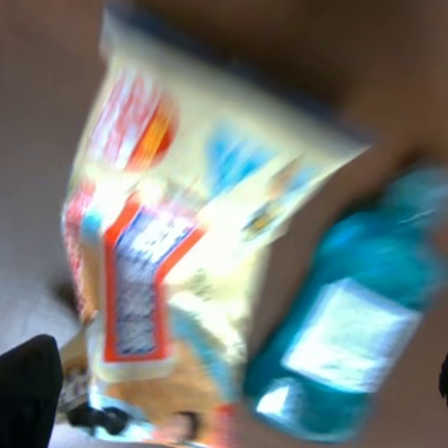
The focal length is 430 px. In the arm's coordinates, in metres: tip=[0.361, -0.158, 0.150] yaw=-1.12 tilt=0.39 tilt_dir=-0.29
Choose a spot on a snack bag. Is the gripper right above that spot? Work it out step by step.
Snack bag: pixel (208, 156)
Spot straight below the gripper: (183, 239)
Gap right in the image ≈ 0.011 m
Gap up in the image ≈ 0.040 m
Image right, in the arm's axes = (cos(yaw), sin(yaw)) = (cos(-1.12), sin(-1.12)) = (0.436, -0.900)
Image up, in the arm's axes = (-sin(yaw), cos(yaw)) = (0.900, 0.436)
Move = gap right * image right + gap up * image up = 0.011 * (0.436, -0.900) + 0.040 * (0.900, 0.436) = (0.041, 0.008) m
Target = tip + move = (0.361, -0.158) + (0.041, 0.008) = (0.402, -0.150) m
Length of the move = sqrt(0.041^2 + 0.008^2) = 0.042 m
Lined up (within 0.02 m)? 0.042 >= 0.02, so no
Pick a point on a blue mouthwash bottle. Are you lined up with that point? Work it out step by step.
Blue mouthwash bottle: pixel (324, 361)
Spot straight below the gripper: (183, 239)
Gap right in the image ≈ 0.081 m
Gap up in the image ≈ -0.078 m
Image right, in the arm's axes = (cos(yaw), sin(yaw)) = (cos(-1.12), sin(-1.12)) = (0.436, -0.900)
Image up, in the arm's axes = (-sin(yaw), cos(yaw)) = (0.900, 0.436)
Move = gap right * image right + gap up * image up = 0.081 * (0.436, -0.900) + (-0.078) * (0.900, 0.436) = (-0.035, -0.107) m
Target = tip + move = (0.361, -0.158) + (-0.035, -0.107) = (0.326, -0.265) m
Length of the move = sqrt((-0.035)^2 + (-0.107)^2) = 0.113 m
Lined up (within 0.02 m)? 0.113 >= 0.02, so no
